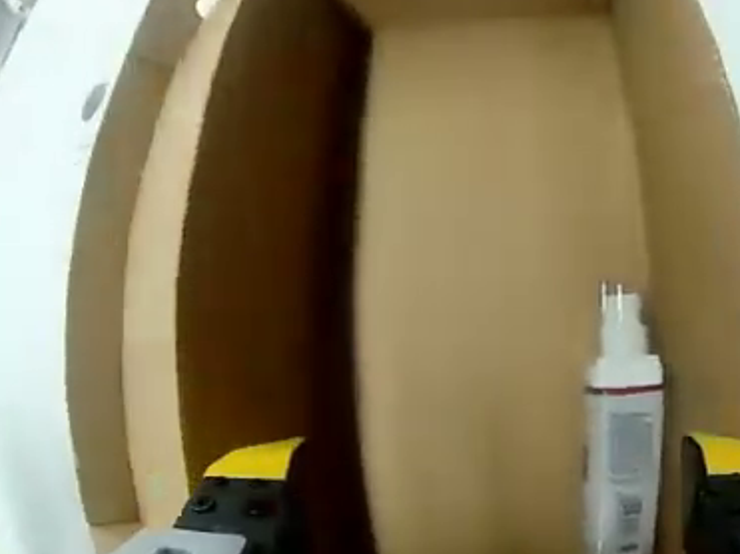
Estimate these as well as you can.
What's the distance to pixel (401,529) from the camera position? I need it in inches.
6.6 in, roughly.
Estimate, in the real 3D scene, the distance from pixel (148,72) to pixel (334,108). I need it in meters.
About 0.155 m, straight-line.
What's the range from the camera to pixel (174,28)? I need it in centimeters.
It's roughly 20.8 cm from the lens.
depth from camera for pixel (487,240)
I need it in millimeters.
The depth is 173 mm.
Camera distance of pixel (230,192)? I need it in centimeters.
It's about 13.5 cm away.
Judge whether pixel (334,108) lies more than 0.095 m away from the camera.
yes
